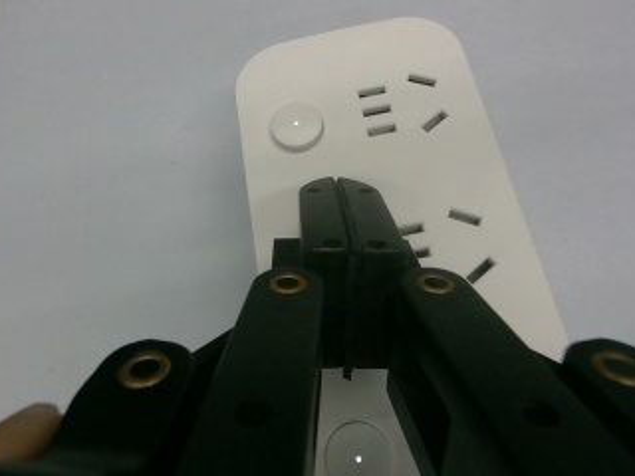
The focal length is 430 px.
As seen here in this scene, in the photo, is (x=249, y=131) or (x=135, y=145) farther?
(x=135, y=145)

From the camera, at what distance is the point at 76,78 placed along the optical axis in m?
0.175

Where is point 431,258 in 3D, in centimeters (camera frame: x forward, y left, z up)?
(10.6, -2.8, -0.5)

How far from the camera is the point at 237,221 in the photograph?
147 millimetres

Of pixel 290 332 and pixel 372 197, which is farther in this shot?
pixel 372 197

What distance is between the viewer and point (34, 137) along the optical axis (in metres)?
0.167

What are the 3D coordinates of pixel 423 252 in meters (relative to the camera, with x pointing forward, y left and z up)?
(0.107, -0.026, -0.004)

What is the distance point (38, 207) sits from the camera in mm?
155

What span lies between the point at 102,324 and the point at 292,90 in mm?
97

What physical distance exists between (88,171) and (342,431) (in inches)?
5.18

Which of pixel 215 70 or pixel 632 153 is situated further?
pixel 215 70

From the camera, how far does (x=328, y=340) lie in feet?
0.273

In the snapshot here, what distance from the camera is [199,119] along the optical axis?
0.163m

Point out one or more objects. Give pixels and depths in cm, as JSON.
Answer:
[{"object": "white power strip", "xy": [439, 157], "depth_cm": 11.5}]

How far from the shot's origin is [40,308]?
0.466ft

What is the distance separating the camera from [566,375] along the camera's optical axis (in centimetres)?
6.2

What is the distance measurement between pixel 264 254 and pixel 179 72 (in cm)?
10.4

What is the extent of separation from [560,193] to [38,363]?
0.178 metres
